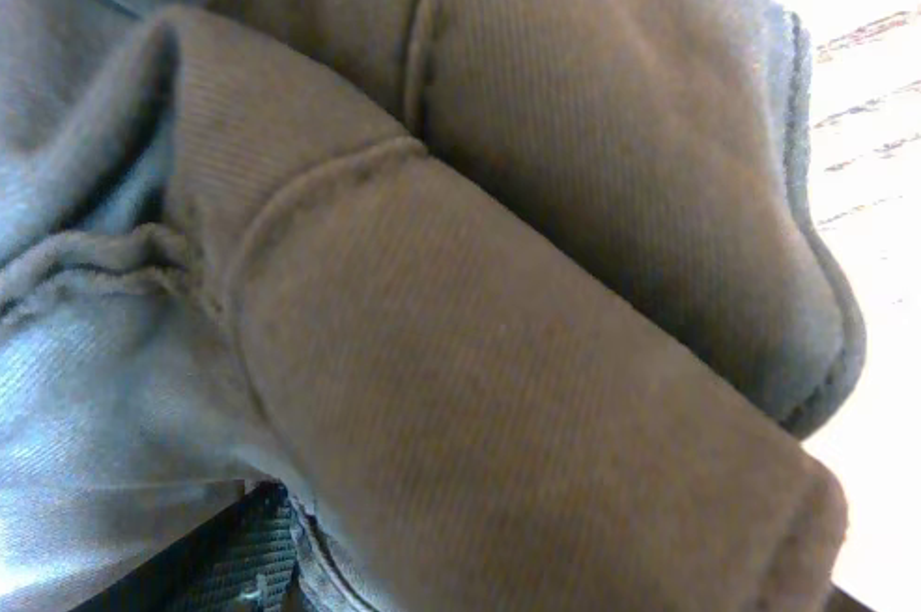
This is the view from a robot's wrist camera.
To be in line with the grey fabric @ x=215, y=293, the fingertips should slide 2.7 cm to the left.
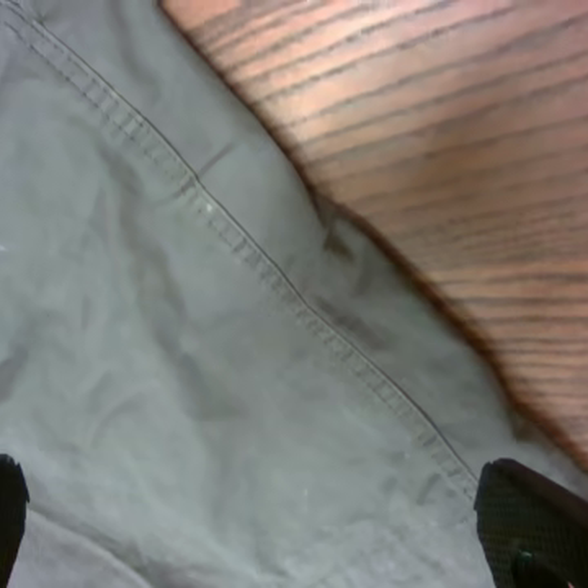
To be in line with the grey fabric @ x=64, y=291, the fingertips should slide 9.6 cm to the left.
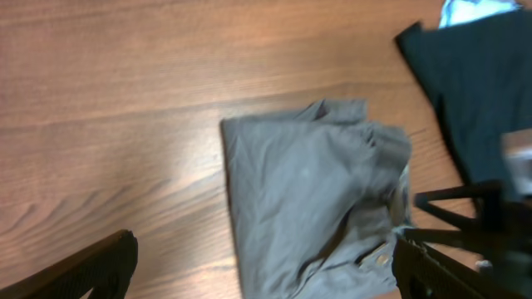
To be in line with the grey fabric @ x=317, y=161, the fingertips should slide 7.0 cm to the right.
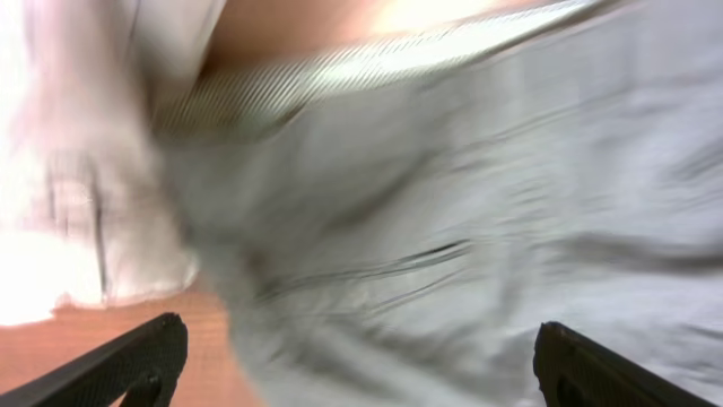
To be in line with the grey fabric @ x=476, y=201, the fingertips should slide 6.3 cm to the right.
